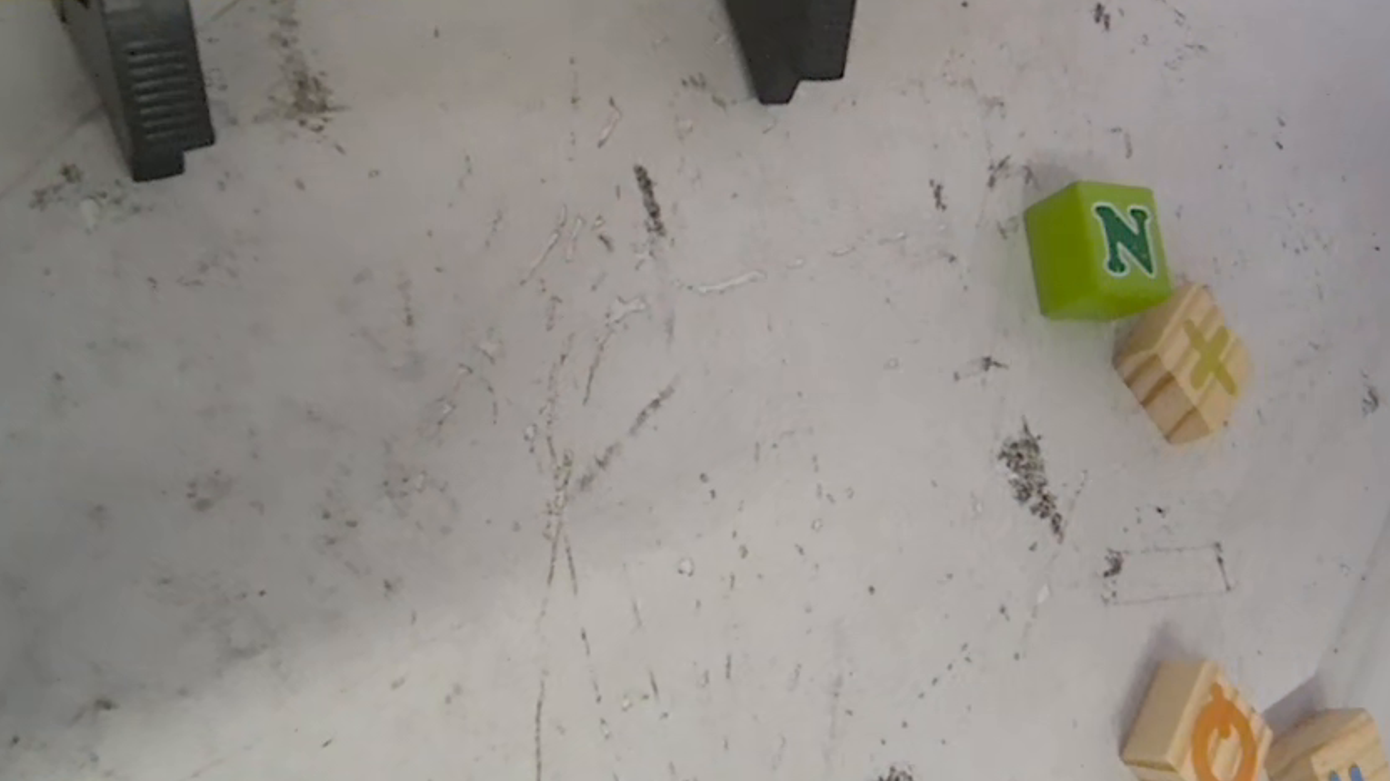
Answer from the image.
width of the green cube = 1.3 inches.
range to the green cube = 11.3 inches.
